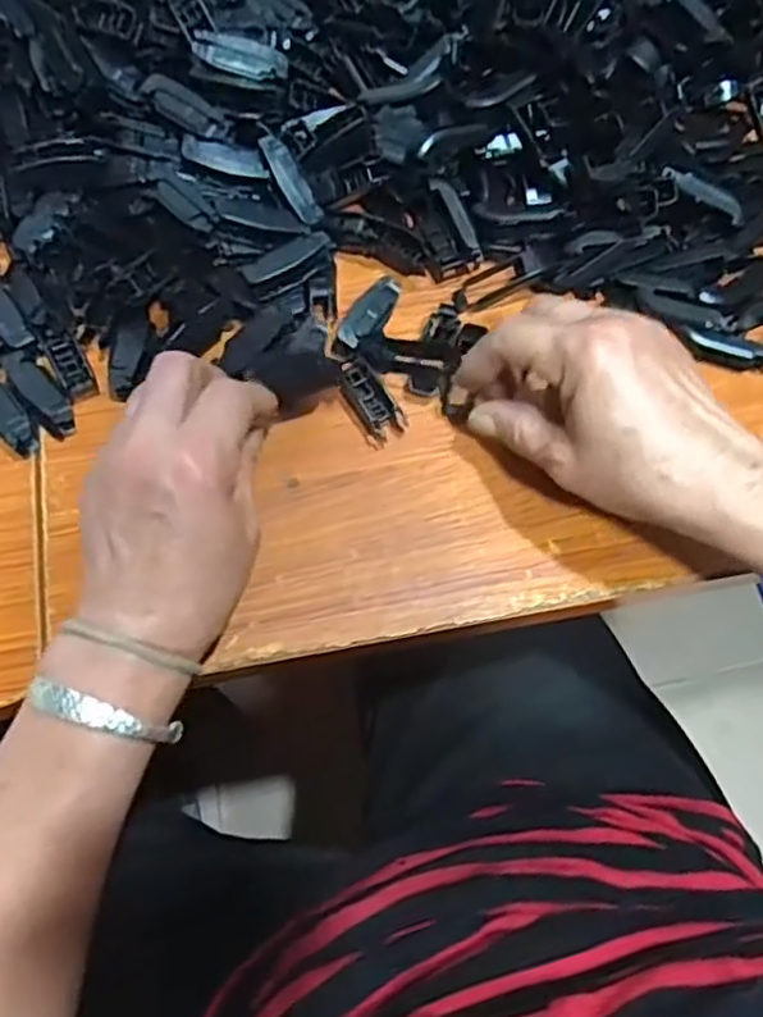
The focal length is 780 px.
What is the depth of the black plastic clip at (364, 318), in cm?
41.3
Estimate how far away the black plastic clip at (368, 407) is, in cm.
39.9
